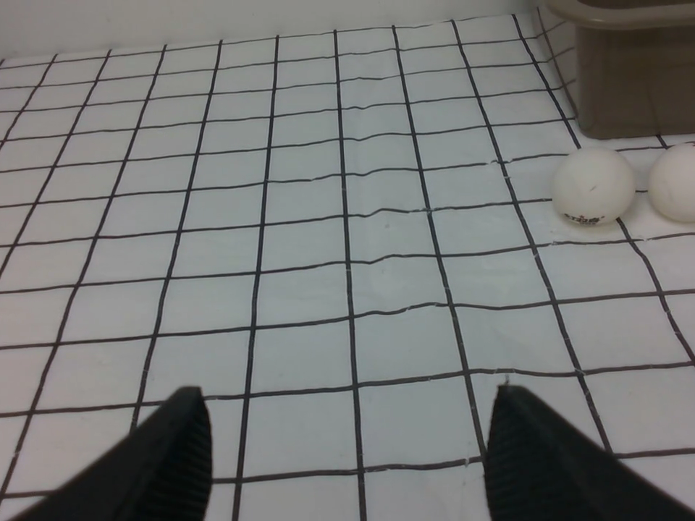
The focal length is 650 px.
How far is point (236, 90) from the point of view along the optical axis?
48.9cm

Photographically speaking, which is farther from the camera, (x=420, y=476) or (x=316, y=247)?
(x=316, y=247)

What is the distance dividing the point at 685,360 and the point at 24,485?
0.275m

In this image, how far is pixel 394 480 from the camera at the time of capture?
0.248 m

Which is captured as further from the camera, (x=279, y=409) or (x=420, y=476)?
(x=279, y=409)

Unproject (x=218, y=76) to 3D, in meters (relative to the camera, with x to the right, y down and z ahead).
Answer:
(-0.100, -0.143, 0.507)

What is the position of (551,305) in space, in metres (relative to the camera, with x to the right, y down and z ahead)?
(0.095, 0.021, 0.307)

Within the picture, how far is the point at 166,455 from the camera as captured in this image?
0.296 feet

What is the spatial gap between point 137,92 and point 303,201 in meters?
0.201

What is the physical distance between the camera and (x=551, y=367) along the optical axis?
281mm

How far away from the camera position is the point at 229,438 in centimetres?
26.7

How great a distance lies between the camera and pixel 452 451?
0.255 meters

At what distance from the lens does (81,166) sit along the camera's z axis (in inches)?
16.82

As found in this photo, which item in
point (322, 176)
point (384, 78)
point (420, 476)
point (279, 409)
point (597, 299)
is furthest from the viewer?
point (384, 78)

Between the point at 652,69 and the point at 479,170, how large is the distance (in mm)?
104

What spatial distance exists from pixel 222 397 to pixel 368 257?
10.7 cm

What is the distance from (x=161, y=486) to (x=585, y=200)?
28.6 cm

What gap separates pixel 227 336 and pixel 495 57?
314mm

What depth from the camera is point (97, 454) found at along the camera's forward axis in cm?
26.5

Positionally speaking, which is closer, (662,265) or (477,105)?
(662,265)

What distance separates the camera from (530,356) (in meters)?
0.287

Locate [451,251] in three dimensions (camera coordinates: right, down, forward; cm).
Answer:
(5.4, -0.5, 34.1)

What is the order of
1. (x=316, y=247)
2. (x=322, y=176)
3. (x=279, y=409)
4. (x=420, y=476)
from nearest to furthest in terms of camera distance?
(x=420, y=476) → (x=279, y=409) → (x=316, y=247) → (x=322, y=176)
